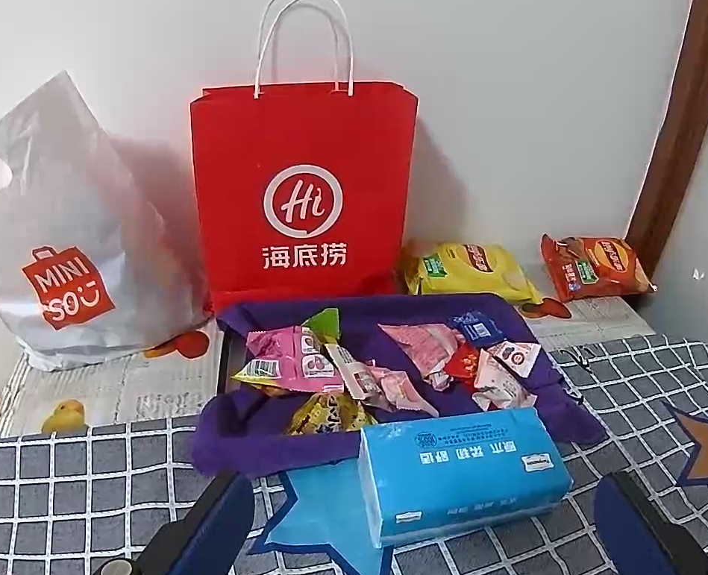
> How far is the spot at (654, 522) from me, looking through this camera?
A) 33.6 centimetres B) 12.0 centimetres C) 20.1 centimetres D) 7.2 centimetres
D
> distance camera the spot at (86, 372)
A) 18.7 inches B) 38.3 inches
A
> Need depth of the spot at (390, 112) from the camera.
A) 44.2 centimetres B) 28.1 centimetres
A
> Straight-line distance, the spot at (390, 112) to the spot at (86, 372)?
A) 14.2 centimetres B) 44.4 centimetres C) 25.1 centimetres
B
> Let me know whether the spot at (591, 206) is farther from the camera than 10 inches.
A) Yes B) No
A
